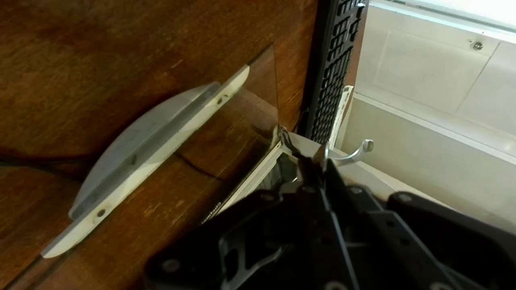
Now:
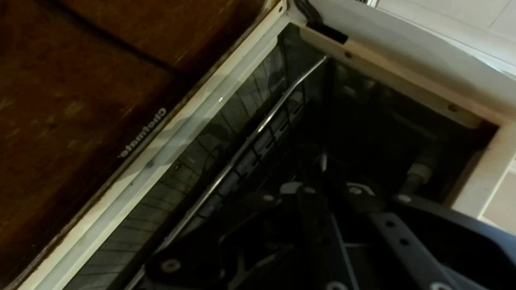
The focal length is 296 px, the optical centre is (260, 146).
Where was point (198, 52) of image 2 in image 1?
[234, 169]
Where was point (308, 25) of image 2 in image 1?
[292, 154]
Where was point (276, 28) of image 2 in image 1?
[275, 155]
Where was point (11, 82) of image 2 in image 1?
[163, 195]
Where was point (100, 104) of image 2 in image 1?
[188, 201]
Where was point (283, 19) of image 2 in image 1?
[279, 150]
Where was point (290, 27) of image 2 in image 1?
[283, 155]
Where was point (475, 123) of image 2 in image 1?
hidden
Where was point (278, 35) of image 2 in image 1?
[276, 159]
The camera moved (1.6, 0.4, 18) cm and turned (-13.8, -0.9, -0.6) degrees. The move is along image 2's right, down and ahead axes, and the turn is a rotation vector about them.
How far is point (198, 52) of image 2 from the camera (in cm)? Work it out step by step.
Same point in image 1: (234, 169)
Lens distortion: small
With the camera's turn undone = (234, 169) rotated by (13.8, 0.9, 0.6) degrees = (239, 97)
Parallax in y = 97 - 52 = 45 px
Pixels from centre = 97 - 146 = -49 px
Depth = (focal length * move down - pixels from centre * move ahead) / parallax = (296 * 0.4 - (-49) * 18) / 45 = (118.4 - (-882)) / 45 = 1000.4 / 45 = 22.2 cm
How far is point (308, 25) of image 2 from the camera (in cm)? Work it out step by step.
Same point in image 1: (292, 154)
Lens distortion: small
With the camera's turn undone = (292, 154) rotated by (13.8, 0.9, 0.6) degrees = (298, 82)
Parallax in y = 82 - 25 = 57 px
Pixels from centre = 82 - 146 = -64 px
Depth = (focal length * move down - pixels from centre * move ahead) / parallax = (296 * 0.4 - (-64) * 18) / 57 = (118.4 - (-1152)) / 57 = 1270.4 / 57 = 22.3 cm
